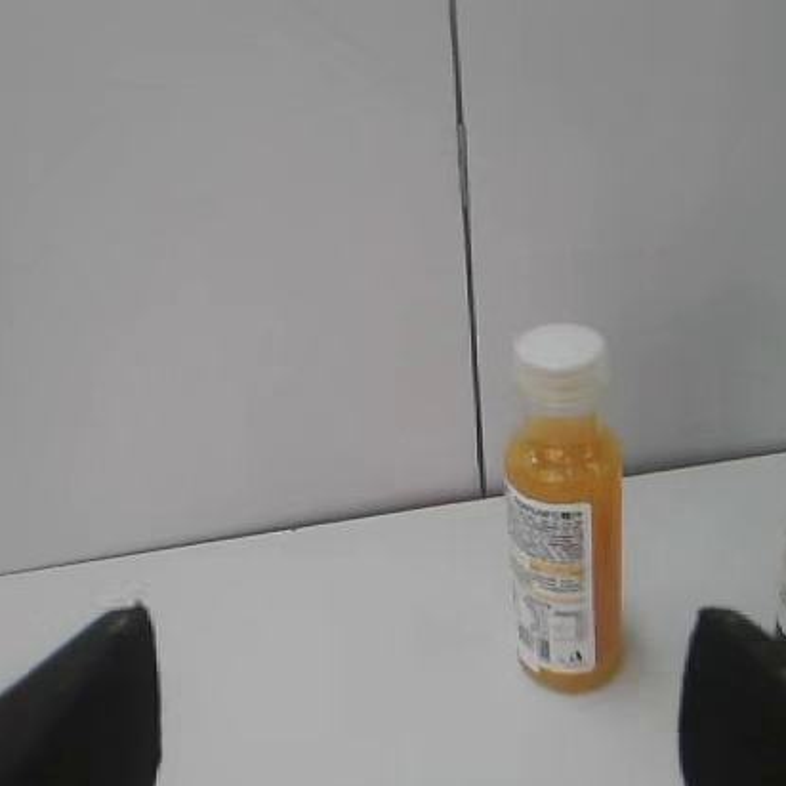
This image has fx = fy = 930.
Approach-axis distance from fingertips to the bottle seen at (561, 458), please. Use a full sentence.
The bottle seen at (561, 458) lies ahead of the gripper tips, along the gripper axis, by 27.2 cm.
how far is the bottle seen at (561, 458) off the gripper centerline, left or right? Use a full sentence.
Lining my fingers up with the bottle seen at (561, 458) takes a sideways move of 6.6 cm to the right.
